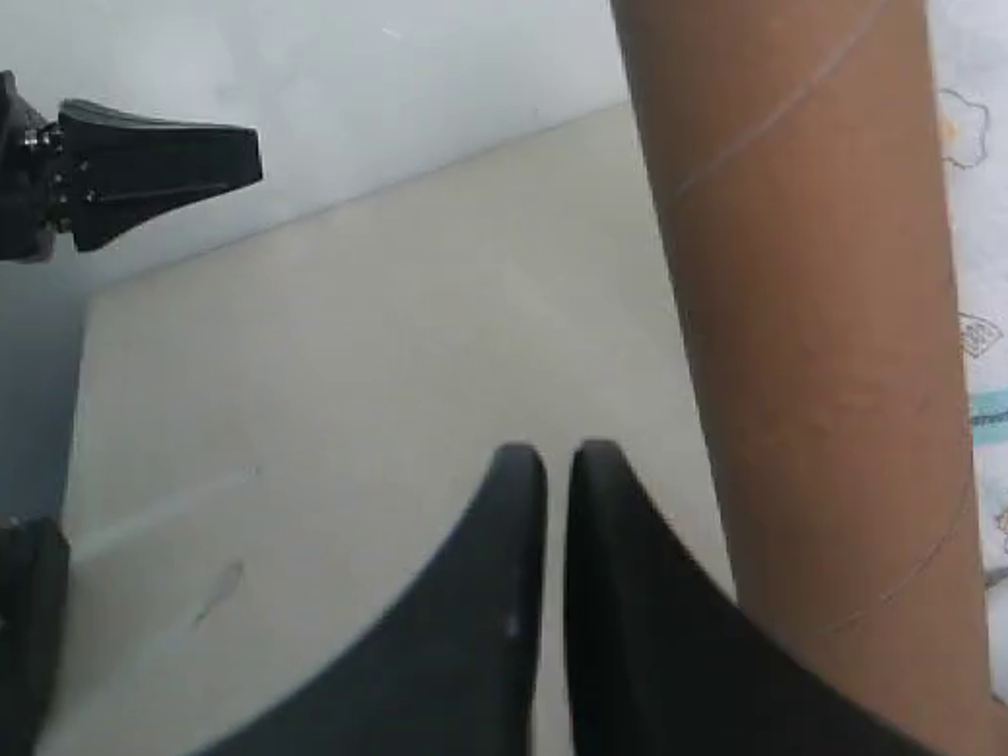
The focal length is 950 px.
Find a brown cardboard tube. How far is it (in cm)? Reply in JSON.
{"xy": [773, 28], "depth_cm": 13.8}
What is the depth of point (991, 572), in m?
0.351
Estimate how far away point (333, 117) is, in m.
0.902
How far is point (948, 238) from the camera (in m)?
0.164
